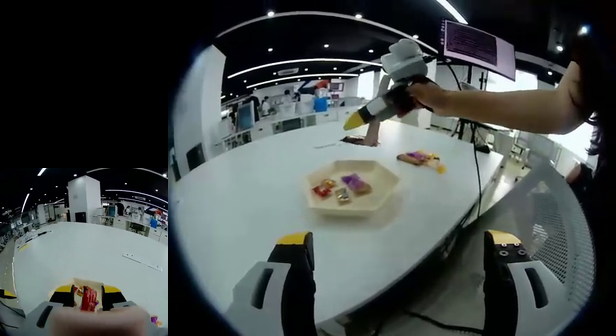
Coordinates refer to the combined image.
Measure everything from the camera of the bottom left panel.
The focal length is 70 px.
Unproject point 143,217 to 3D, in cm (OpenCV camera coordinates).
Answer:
(173.7, -102.1, 146.0)

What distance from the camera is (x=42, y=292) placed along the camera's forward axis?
0.769ft

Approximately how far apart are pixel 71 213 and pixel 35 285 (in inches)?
133.86

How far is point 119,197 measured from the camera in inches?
197.81

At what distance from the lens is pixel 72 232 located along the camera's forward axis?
84.1cm

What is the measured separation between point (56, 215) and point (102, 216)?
625.6cm

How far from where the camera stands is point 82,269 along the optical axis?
0.339 meters

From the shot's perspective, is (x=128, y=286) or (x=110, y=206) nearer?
(x=128, y=286)

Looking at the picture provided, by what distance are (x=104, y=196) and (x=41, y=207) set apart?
627.0 cm

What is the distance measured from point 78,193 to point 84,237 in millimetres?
2740

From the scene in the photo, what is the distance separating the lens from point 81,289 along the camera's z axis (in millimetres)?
236

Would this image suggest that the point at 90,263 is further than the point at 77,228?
No

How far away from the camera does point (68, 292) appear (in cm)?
8.2

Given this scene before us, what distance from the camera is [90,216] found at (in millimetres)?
2698

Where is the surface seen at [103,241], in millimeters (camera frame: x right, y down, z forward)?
(155, -86, 578)

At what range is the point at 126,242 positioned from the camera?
1.770ft

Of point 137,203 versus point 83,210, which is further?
point 137,203
